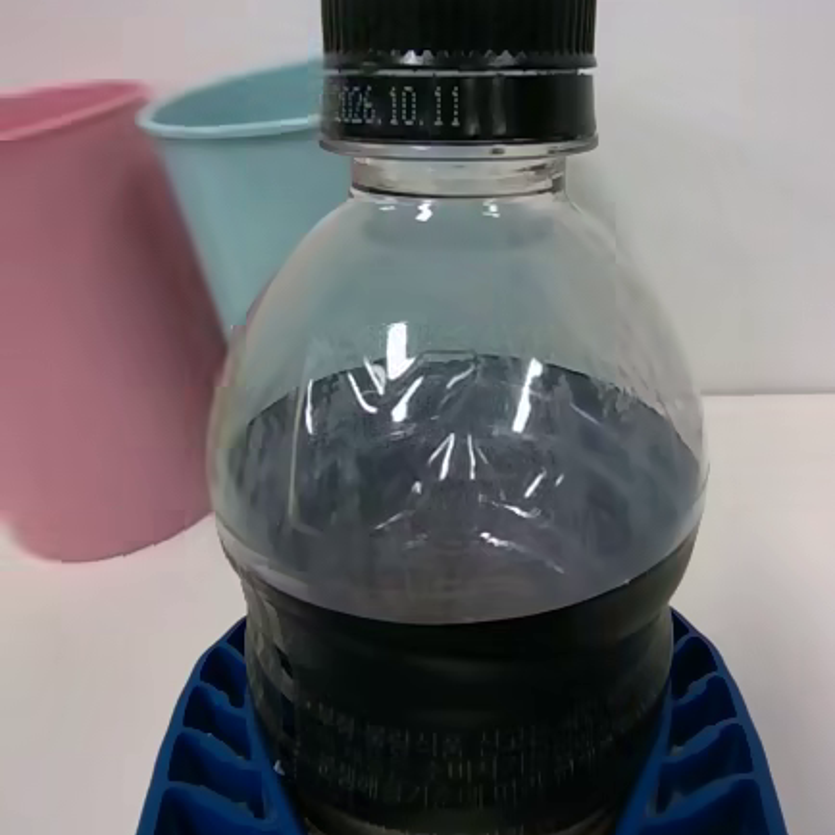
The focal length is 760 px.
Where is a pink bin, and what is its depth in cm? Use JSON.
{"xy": [110, 351], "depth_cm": 36.6}
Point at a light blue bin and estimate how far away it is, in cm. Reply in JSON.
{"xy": [245, 170], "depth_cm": 26.1}
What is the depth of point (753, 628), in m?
0.32
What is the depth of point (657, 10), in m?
0.37
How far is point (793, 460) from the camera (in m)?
0.41
